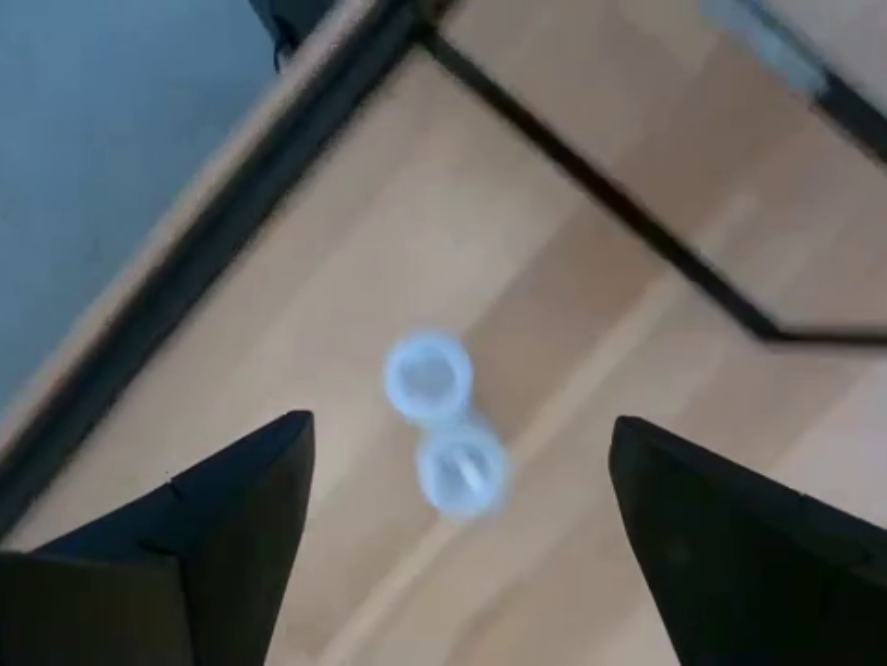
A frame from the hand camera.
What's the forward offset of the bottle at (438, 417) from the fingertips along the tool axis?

That'd be 3.4 inches.

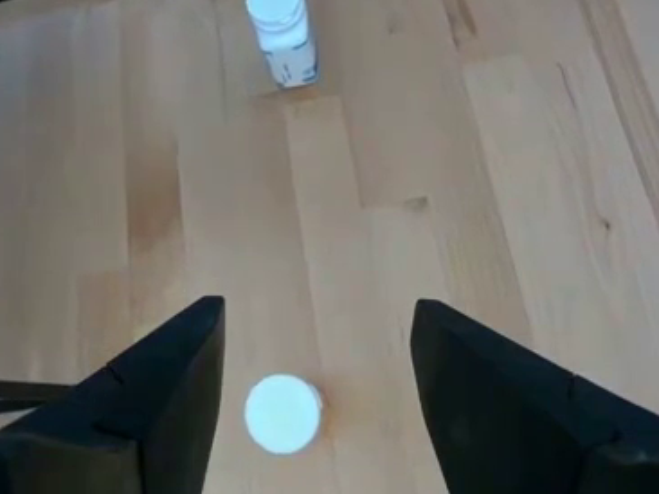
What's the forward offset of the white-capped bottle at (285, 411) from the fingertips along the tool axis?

That'd be 7.4 inches.

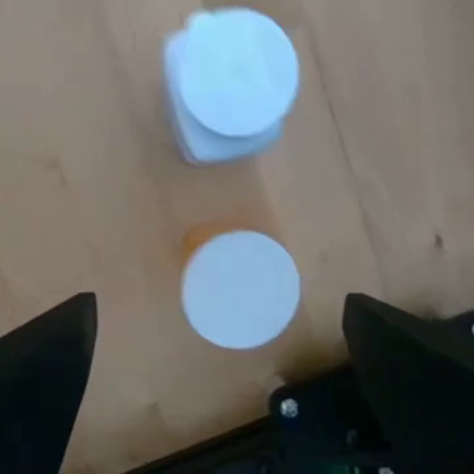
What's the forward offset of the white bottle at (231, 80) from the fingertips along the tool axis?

That'd be 1.6 inches.

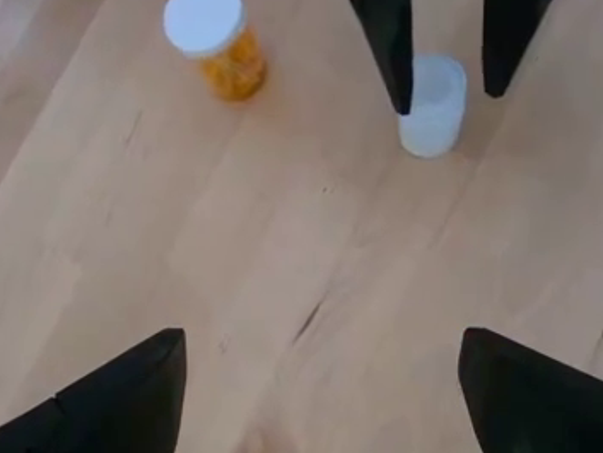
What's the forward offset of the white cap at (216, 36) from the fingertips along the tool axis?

That'd be 8.6 inches.

